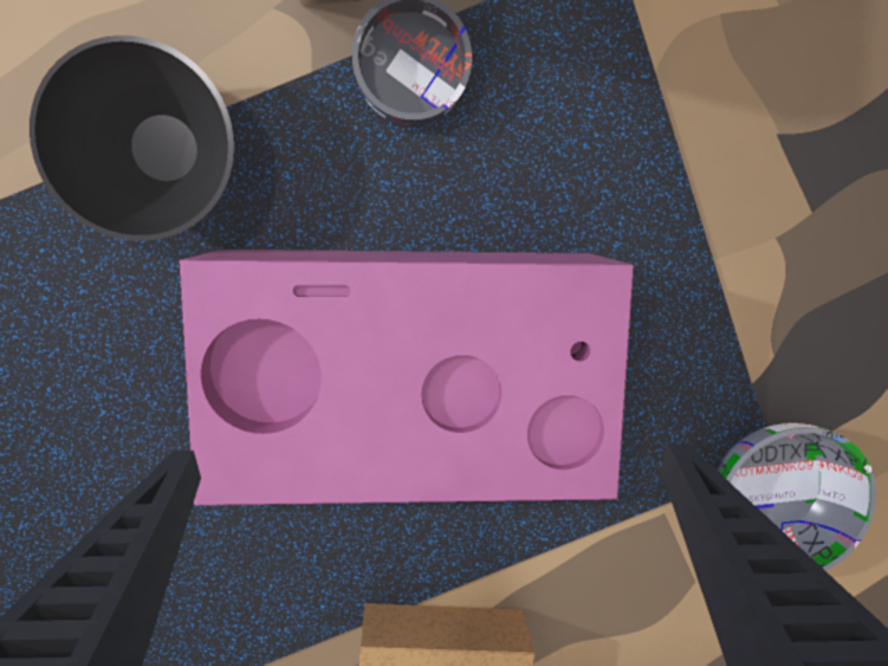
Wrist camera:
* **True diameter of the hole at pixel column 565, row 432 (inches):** 1.4 inches
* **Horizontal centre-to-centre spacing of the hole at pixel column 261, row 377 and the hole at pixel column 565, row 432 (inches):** 5.5 inches
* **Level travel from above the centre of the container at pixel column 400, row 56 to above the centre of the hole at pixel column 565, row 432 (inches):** 7.2 inches
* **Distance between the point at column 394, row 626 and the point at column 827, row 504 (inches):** 10.2 inches
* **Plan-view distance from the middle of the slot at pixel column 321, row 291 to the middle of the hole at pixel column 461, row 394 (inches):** 3.0 inches
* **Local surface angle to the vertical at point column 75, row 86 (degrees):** 26 degrees
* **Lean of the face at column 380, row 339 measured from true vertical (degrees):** 90 degrees
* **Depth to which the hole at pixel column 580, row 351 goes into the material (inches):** 0.6 inches
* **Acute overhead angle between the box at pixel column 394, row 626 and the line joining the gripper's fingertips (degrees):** 5 degrees
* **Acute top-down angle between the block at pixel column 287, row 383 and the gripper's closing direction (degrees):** 1 degree
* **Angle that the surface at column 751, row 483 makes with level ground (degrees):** 0 degrees
